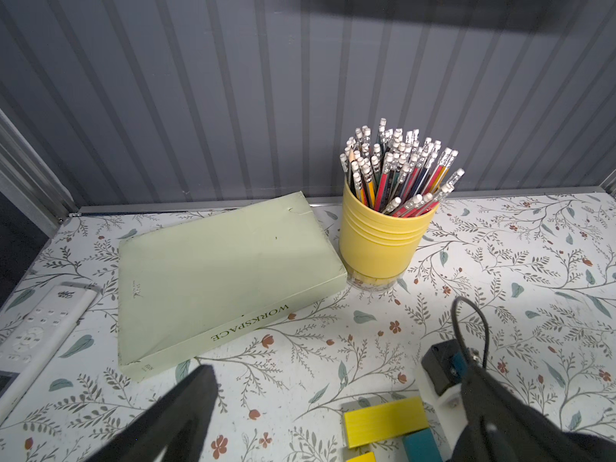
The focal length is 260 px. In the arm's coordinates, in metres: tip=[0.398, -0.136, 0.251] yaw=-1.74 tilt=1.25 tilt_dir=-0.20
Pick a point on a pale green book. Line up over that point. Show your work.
Pale green book: pixel (216, 275)
Where the gripper would land: (313, 457)
Offset right in the picture ~ -0.140 m
Offset up in the picture ~ 0.169 m
Picture right, in the arm's axes = (cos(yaw), sin(yaw)) = (cos(-1.74), sin(-1.74)) = (-0.168, -0.986)
Picture up, in the arm's axes = (-sin(yaw), cos(yaw)) = (0.986, -0.168)
Move = offset right * picture right + offset up * picture up = -0.140 * (-0.168, -0.986) + 0.169 * (0.986, -0.168) = (0.190, 0.110) m
Goal = tip + move = (0.398, -0.136) + (0.190, 0.110) = (0.588, -0.026) m
Length of the move = sqrt(0.190**2 + 0.110**2) = 0.220 m
Lined up before the move (within 0.02 m)? 0.220 >= 0.02, so no
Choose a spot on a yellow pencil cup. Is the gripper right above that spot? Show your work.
Yellow pencil cup: pixel (380, 239)
Where the gripper would land: (313, 457)
Offset right in the picture ~ 0.061 m
Offset up in the picture ~ 0.172 m
Picture right, in the arm's axes = (cos(yaw), sin(yaw)) = (cos(-1.74), sin(-1.74)) = (-0.168, -0.986)
Picture up, in the arm's axes = (-sin(yaw), cos(yaw)) = (0.986, -0.168)
Move = offset right * picture right + offset up * picture up = 0.061 * (-0.168, -0.986) + 0.172 * (0.986, -0.168) = (0.159, -0.089) m
Goal = tip + move = (0.398, -0.136) + (0.159, -0.089) = (0.557, -0.225) m
Length of the move = sqrt(0.159**2 + (-0.089)**2) = 0.182 m
Lined up (within 0.02 m)? 0.182 >= 0.02, so no
